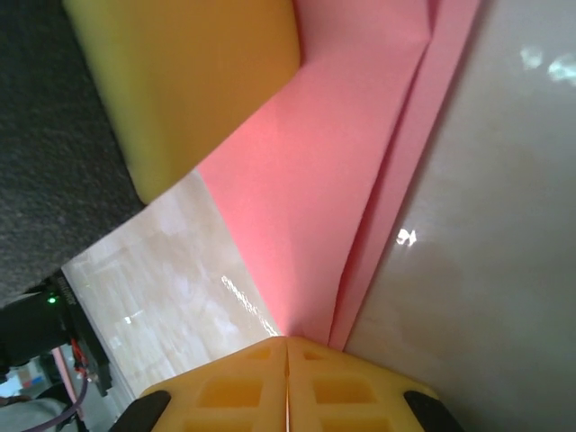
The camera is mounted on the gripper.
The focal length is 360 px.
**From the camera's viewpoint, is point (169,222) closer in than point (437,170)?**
No

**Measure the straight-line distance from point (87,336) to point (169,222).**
Roughly 295 millimeters in a straight line.

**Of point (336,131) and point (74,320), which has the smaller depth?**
Looks like point (336,131).

